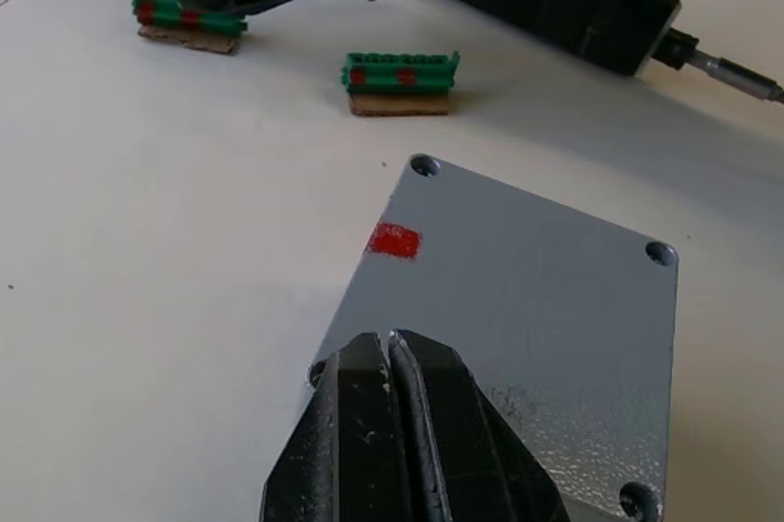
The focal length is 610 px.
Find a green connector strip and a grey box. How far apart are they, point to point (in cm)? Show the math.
Green connector strip: at (367, 71), depth ≈ 24.3 cm
Grey box: at (551, 300), depth ≈ 13.2 cm
Difference across the image ≈ 9.9 cm
Depth difference = 24.3 - 13.2 = 11.1 cm
Straight-line distance = sqrt(difference across the image^2 + depth difference^2) = sqrt(9.9^2 + 11.1^2) = 14.9 cm
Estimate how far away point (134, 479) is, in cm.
15.7
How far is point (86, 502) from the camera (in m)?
0.153
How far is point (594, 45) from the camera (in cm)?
27.7
